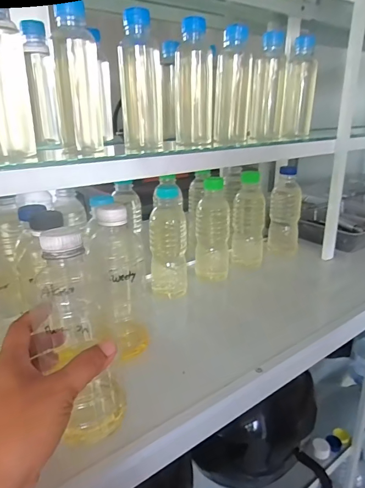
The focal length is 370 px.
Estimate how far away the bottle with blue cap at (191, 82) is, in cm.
51.5
